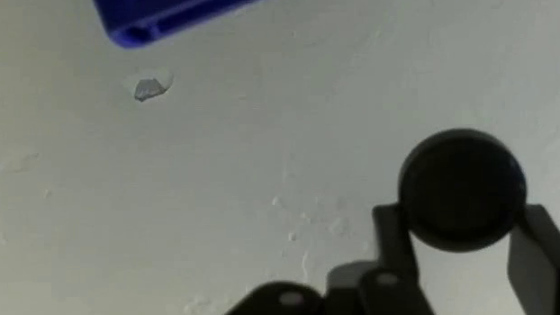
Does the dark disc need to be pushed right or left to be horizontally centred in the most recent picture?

left

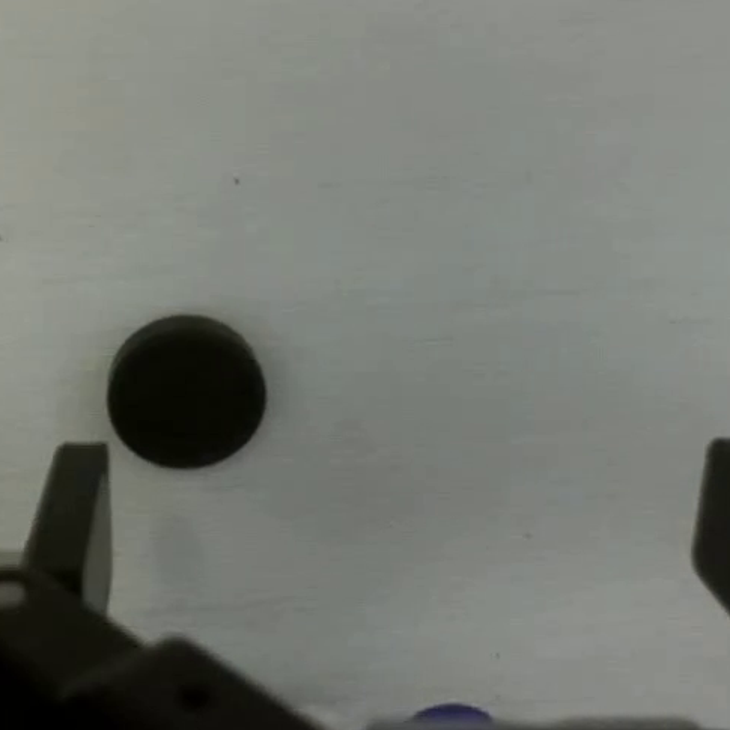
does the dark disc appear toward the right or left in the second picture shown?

left

